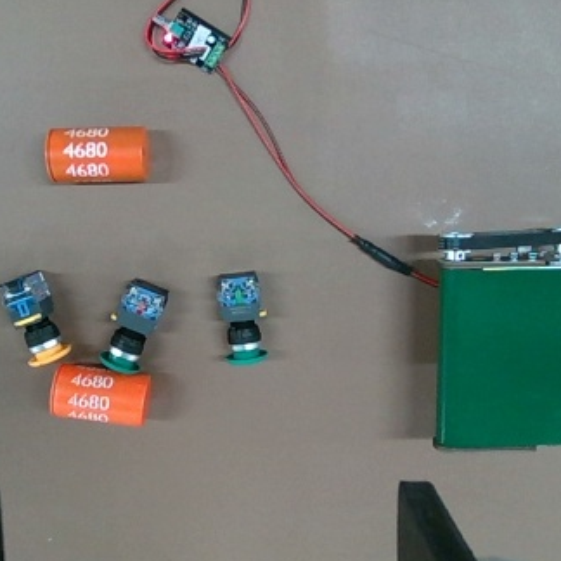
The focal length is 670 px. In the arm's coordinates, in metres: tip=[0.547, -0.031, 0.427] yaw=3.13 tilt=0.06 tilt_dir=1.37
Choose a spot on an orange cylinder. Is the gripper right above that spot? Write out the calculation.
Orange cylinder: at (96, 153)
Where the gripper would land: (240, 242)
Error right in the picture ≈ -0.115 m
Error up in the picture ≈ 0.082 m
Picture right, in the arm's axes = (cos(yaw), sin(yaw)) = (cos(3.13), sin(3.13)) = (-1.000, 0.012)
Picture up, in the arm's axes = (-sin(yaw), cos(yaw)) = (-0.012, -1.000)
Move = error right × picture right + error up × picture up = -0.115 × (-1.000, 0.012) + 0.082 × (-0.012, -1.000) = (0.114, -0.083) m
Target = tip + move = (0.547, -0.031) + (0.114, -0.083) = (0.661, -0.114) m
Length of the move = √(0.114² + (-0.083)²) = 0.141 m
Lined up (within 0.02 m)? 0.141 ≥ 0.02, so no
